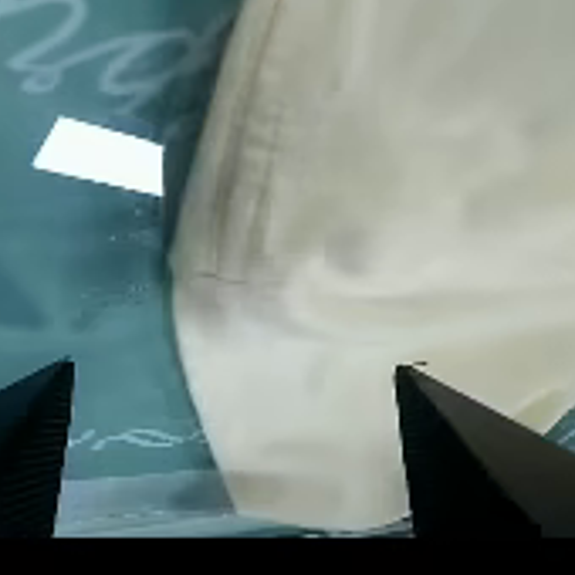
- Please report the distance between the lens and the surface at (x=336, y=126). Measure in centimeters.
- ~17 centimeters
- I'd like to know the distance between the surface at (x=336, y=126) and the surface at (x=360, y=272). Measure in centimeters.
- ~6 centimeters
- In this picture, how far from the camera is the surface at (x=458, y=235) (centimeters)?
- ~23 centimeters
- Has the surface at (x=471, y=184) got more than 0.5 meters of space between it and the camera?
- no
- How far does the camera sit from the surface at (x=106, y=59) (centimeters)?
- ~14 centimeters
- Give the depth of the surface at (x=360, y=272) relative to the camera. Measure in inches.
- ~9 inches
